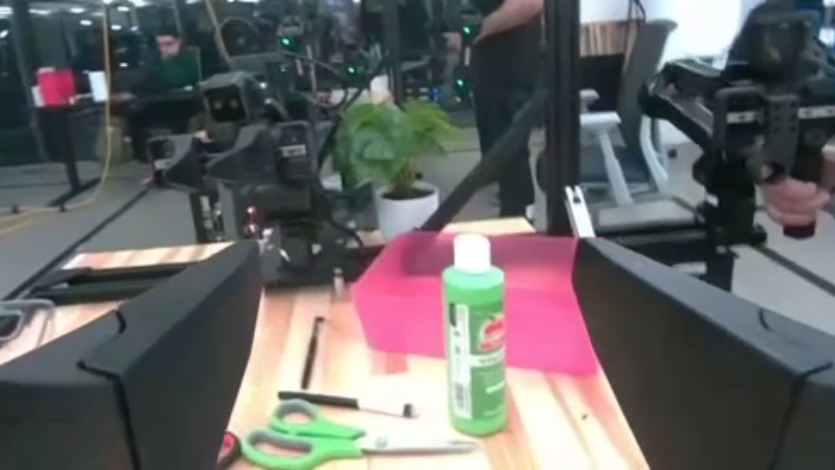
Input: From this view, does the green bottle appear wider than 0.1 m? Reply YES or NO.
Output: NO.
Input: From the white cap at <469, 243> to the green bottle at <472, 280>: what is the 3D move in camera-relative left/right, up/down and forward/back? I need it in m.
Output: Right 0.002 m, down 0.029 m and back 0.006 m.
